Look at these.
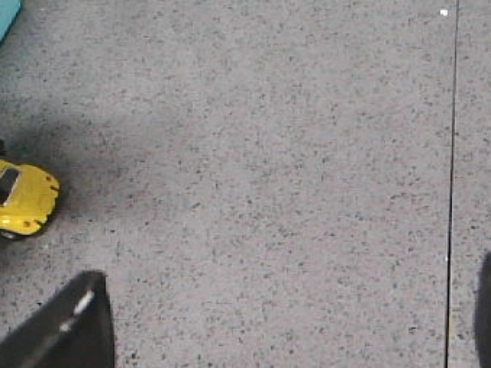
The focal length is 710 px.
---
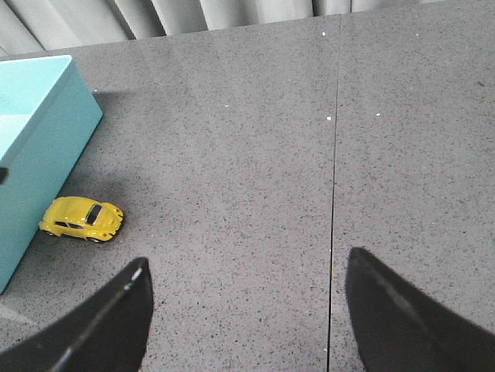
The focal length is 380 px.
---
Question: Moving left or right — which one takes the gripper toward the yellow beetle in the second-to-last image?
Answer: left

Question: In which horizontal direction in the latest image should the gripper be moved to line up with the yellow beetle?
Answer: left

